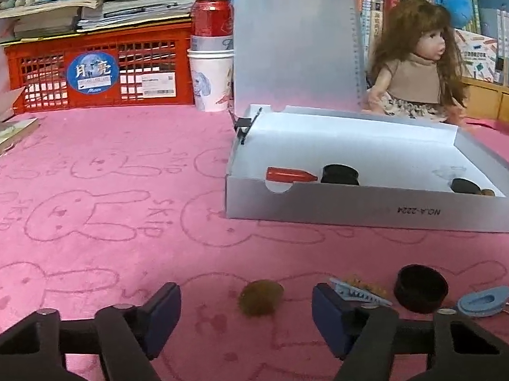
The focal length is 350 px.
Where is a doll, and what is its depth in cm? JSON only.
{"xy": [417, 63], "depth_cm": 51.5}
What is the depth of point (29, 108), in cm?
58.7
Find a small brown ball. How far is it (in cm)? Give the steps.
Pixel: (261, 298)
Opposite edges: (237, 298), (281, 298)
Apparent size = 281 - 237 = 44 px
Actual size ~ 2.4 cm
Depth = focal length * actual size / apparent size = 350 * 2.4 / 44 = 19.1 cm
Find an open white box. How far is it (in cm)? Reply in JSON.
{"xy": [389, 209], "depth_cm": 25.1}
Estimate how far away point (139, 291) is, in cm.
19.5
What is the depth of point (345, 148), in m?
0.403
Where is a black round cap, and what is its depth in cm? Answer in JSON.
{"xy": [420, 287], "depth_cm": 19.0}
